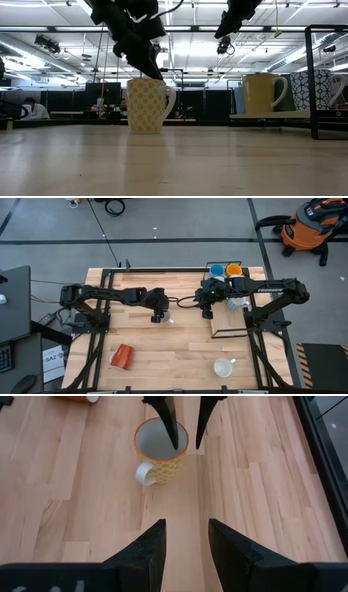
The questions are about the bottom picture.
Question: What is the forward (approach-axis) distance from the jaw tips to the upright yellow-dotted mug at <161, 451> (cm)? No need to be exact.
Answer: 22cm

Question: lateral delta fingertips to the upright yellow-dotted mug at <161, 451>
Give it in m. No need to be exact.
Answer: 0.03m left

